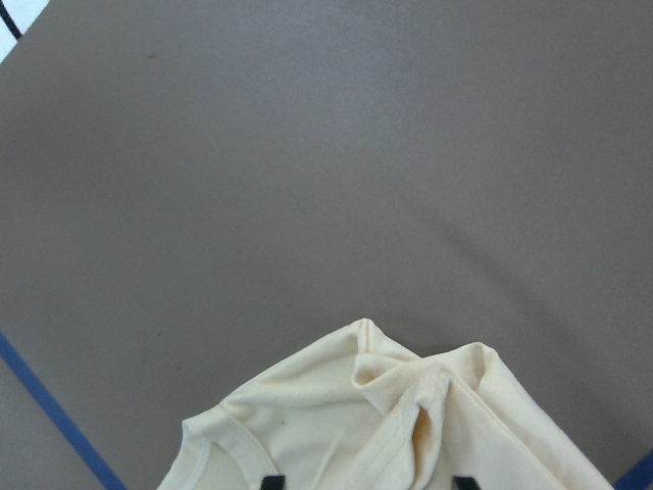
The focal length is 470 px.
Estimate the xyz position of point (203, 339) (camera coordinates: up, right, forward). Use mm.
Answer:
(-51, -66, 252)

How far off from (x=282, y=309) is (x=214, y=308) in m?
0.038

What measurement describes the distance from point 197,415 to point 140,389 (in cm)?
3.7

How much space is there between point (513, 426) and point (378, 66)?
181mm

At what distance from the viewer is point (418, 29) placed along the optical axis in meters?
0.239

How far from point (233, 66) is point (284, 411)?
0.609 feet

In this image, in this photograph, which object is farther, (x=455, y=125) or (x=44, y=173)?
(x=44, y=173)

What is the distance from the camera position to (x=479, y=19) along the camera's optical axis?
232mm

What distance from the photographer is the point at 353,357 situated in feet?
0.756

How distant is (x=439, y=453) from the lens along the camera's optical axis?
201 mm

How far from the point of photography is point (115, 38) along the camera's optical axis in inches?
10.85

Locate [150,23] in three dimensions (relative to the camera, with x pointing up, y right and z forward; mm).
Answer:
(126, -102, 271)

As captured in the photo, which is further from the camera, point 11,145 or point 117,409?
point 11,145

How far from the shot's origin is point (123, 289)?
0.868ft

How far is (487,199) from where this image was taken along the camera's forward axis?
0.742ft

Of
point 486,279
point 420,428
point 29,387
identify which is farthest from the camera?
point 29,387

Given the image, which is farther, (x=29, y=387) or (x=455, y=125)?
(x=29, y=387)

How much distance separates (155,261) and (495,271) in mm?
179

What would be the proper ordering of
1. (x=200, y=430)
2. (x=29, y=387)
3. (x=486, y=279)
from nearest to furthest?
(x=486, y=279)
(x=200, y=430)
(x=29, y=387)

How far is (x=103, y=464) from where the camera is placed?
26.0cm

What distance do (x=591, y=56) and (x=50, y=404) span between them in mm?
339

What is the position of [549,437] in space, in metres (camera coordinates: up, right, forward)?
(-0.081, 0.093, 0.197)

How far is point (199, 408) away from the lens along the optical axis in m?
0.251
